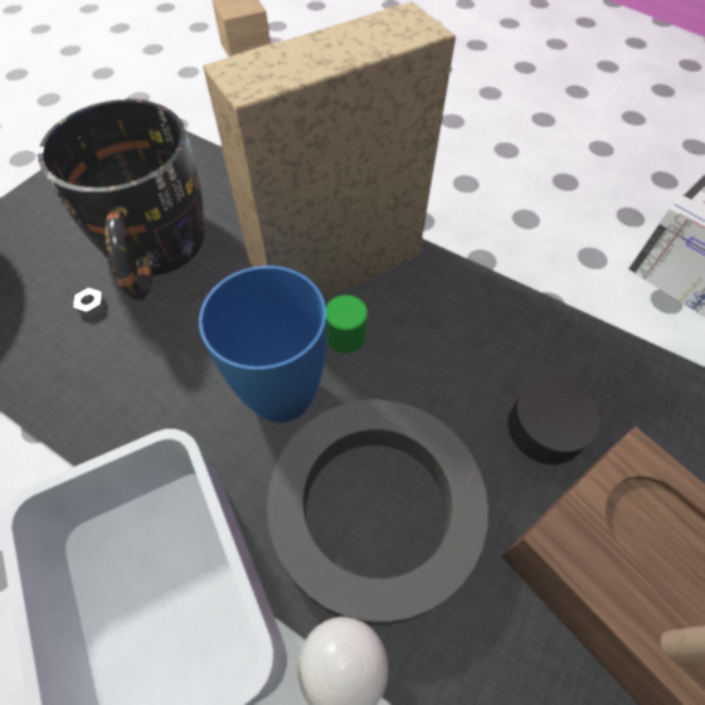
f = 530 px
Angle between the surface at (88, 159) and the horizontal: 88 degrees
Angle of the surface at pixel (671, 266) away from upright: 0 degrees
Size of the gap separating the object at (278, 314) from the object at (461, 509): 9 millimetres
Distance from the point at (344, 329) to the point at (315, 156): 100 millimetres
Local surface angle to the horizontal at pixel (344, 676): 9 degrees
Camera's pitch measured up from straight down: 31 degrees
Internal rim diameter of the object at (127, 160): 81 millimetres
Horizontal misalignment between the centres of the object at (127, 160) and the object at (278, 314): 165 millimetres
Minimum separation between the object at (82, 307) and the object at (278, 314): 117 millimetres
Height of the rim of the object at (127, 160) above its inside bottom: 81 millimetres
